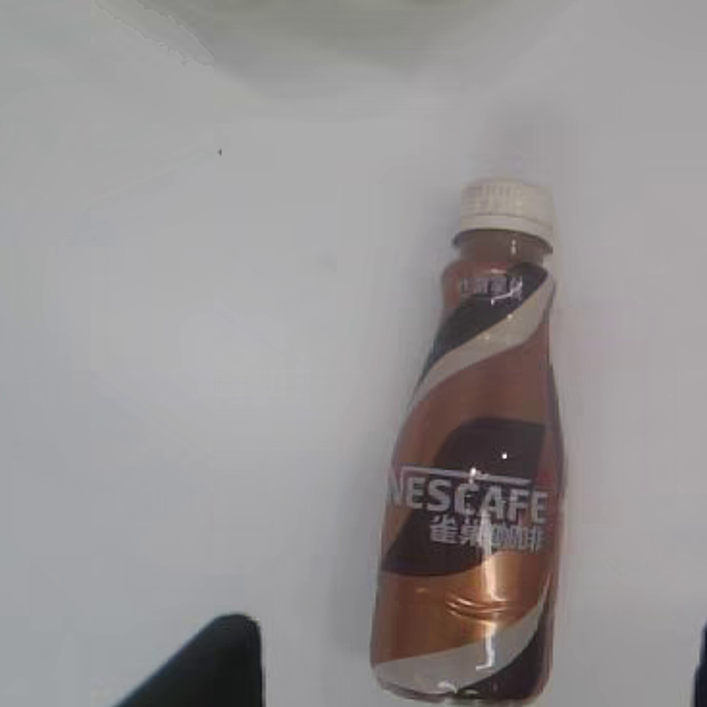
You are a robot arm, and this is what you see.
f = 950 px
width of the coffee at (476, 482)? (in cm)
About 5.2 cm.
Check the length of the coffee at (476, 482). (in cm)
About 16.2 cm.
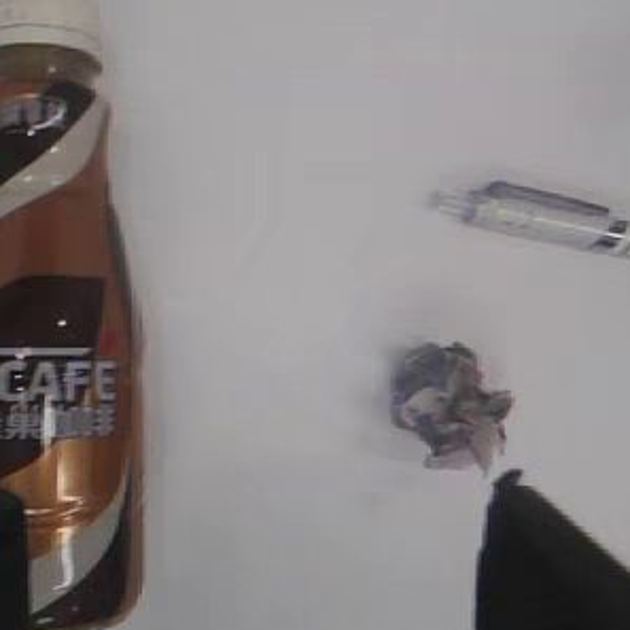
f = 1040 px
width of the crumpled paper at (448, 406)? (in cm)
About 3.6 cm.
